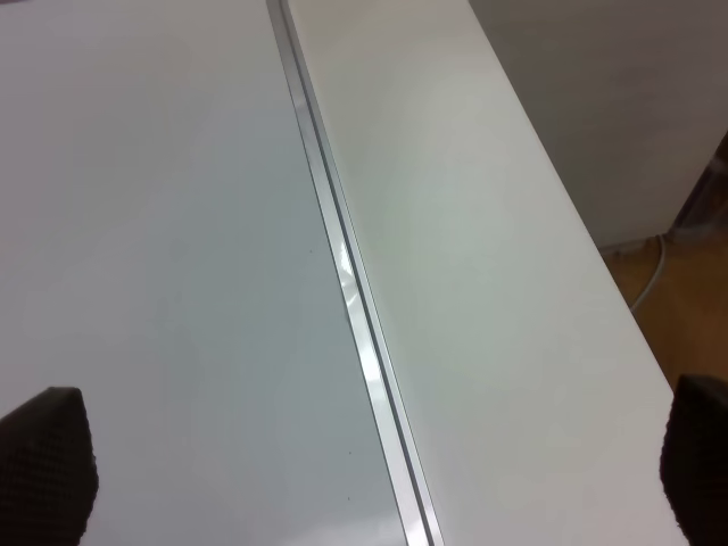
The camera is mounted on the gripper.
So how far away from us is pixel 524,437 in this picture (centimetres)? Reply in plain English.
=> Maybe 37.0 cm.
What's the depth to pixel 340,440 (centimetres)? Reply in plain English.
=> 36.5 cm or so.
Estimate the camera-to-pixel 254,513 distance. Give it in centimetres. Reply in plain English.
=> 34.1 cm.
